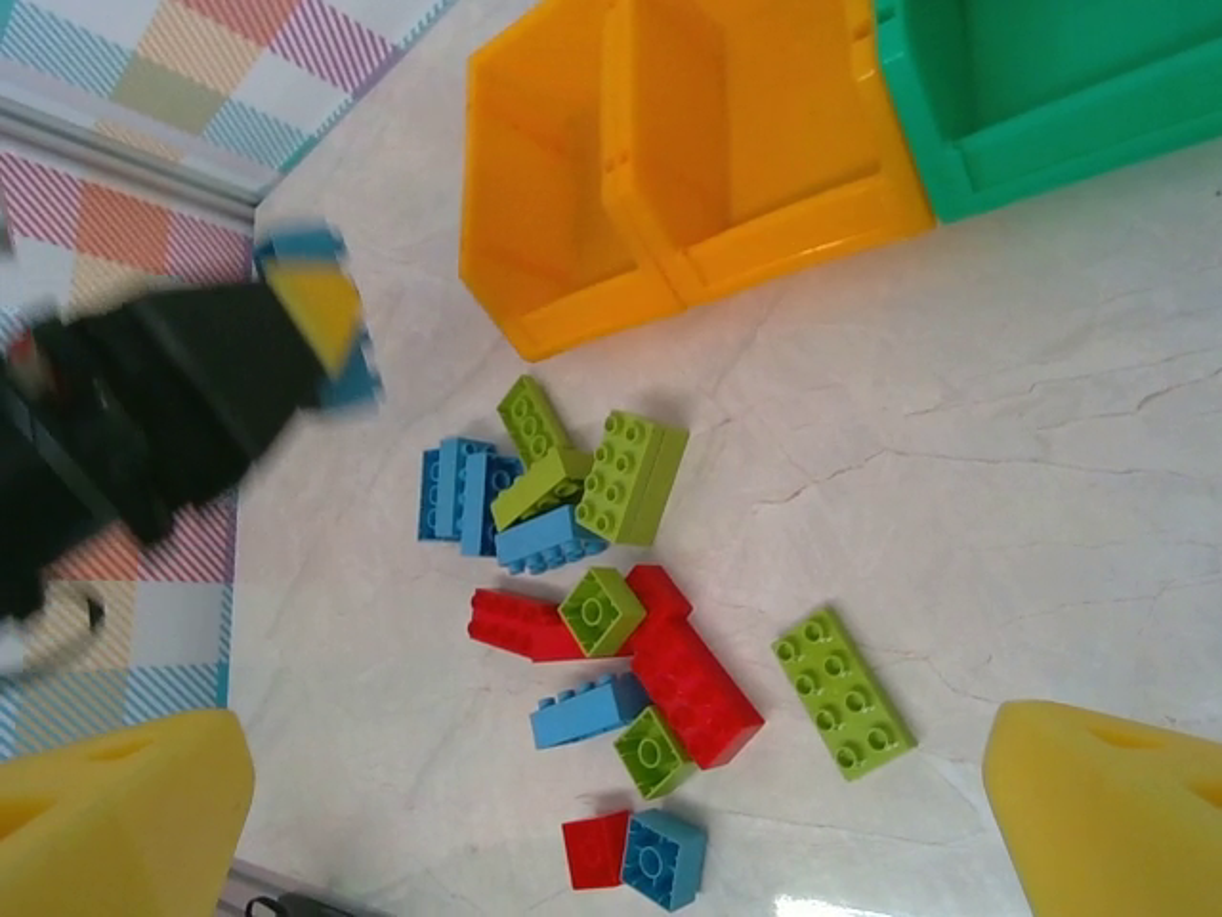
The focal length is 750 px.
is the light blue brick located at (x=589, y=709) over 10 millimetres wide
Yes.
I need the actual distance from the light blue brick located at (x=589, y=709) to the long lime brick located at (x=841, y=694), not the on-screen one. Answer in mm. Just the number.
126
How far back from the lens is the light blue brick located at (x=589, y=709) (mm)? Just the number.
373
depth check: the small red brick located at (x=596, y=849) vs the long lime brick located at (x=841, y=694), which is farther
small red brick
